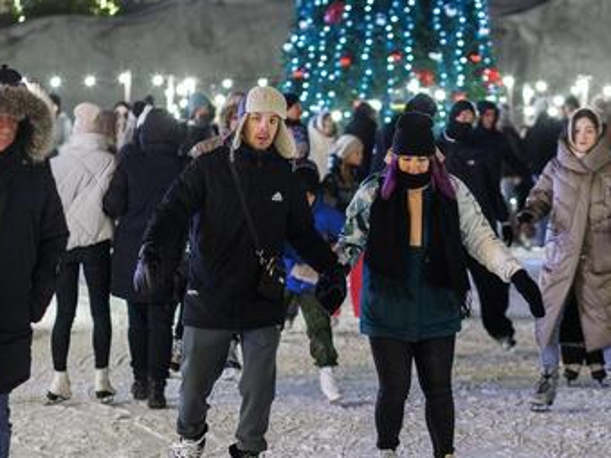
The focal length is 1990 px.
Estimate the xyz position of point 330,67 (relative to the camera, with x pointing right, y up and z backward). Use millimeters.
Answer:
(316, 2020, -24945)

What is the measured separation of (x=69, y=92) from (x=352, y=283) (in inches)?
942

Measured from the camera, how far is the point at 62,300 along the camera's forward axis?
34.2 feet

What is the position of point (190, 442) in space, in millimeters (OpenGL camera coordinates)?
(-445, -824, -7701)

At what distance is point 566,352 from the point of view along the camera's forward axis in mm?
10641

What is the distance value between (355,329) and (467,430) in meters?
4.19

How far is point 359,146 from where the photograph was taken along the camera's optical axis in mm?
12635

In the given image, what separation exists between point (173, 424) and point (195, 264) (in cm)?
210

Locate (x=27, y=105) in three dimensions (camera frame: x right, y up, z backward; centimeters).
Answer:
(-91, 40, -653)

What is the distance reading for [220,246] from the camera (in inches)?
298

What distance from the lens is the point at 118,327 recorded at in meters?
14.0

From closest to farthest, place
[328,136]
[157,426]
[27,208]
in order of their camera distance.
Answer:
[27,208], [157,426], [328,136]

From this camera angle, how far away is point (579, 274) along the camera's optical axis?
1002 centimetres

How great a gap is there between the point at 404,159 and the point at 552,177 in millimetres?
2494

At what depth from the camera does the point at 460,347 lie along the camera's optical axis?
1284cm

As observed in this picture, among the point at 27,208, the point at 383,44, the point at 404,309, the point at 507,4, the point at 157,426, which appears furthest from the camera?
the point at 507,4

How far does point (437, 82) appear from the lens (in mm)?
24904

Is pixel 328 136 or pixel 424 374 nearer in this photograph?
pixel 424 374

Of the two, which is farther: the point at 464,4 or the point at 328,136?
the point at 464,4

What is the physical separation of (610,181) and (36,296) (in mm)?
4150

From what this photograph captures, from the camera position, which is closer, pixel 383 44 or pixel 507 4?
pixel 383 44

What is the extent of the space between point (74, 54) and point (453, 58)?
44.0 feet

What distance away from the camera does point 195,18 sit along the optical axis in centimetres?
3685
